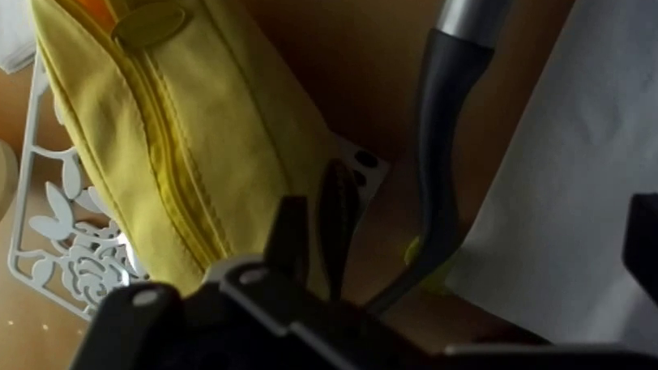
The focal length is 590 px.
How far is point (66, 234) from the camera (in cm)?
29.7
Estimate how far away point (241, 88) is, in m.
0.208
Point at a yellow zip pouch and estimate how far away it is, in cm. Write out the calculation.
Location: (204, 141)
Opposite edges: (79, 153), (266, 39)
Span in pixels = sqrt((266 - 79)**2 + (153 - 39)**2) = 219 px
Real span ~ 8.2 cm
Depth = focal length * real span / span in pixels = 590 * 8.2 / 219 = 22.1 cm
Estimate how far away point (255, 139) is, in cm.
20.4
